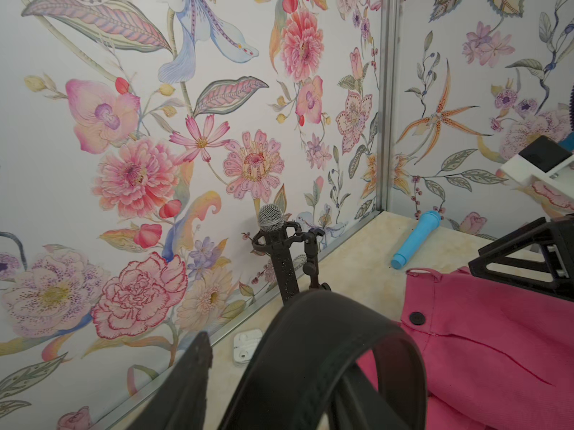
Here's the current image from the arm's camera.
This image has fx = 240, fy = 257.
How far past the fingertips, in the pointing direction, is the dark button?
Approximately 19.6 cm
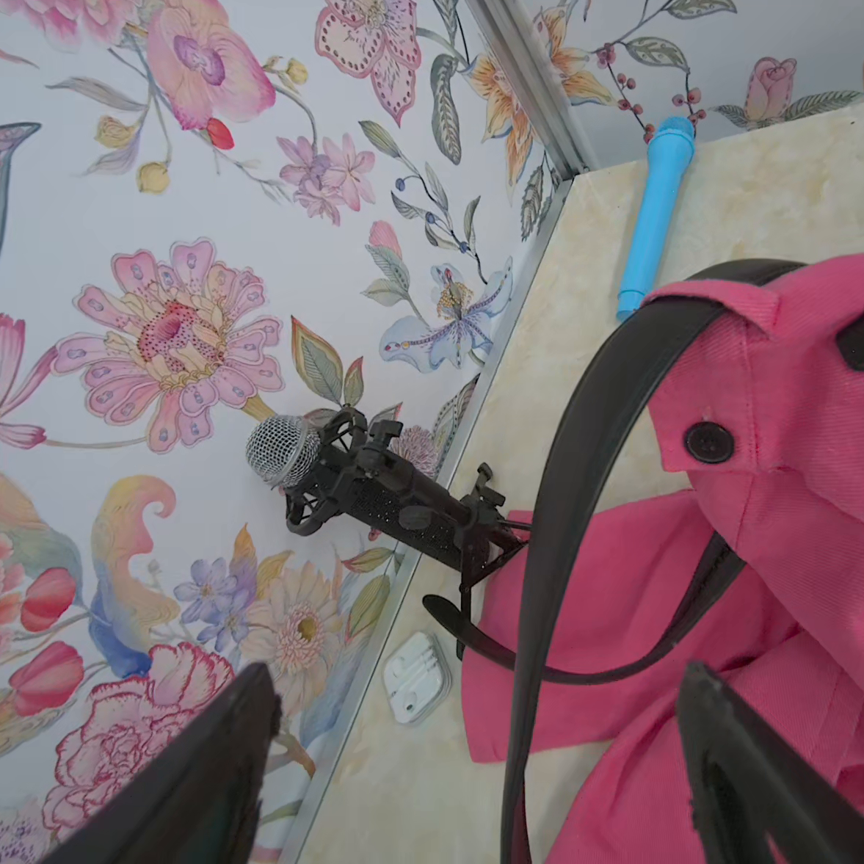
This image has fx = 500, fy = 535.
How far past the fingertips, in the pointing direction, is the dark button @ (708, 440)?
Approximately 11.0 cm
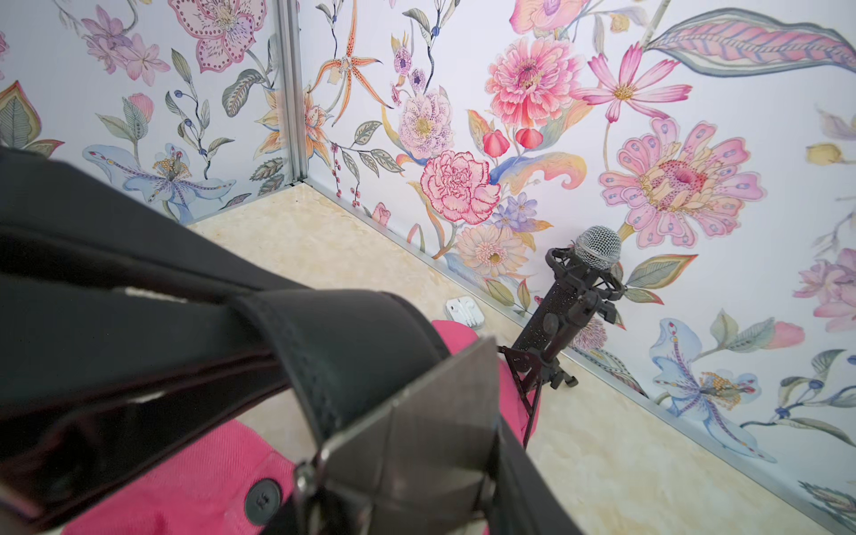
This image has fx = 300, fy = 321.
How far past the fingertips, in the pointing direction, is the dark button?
Approximately 9.3 cm
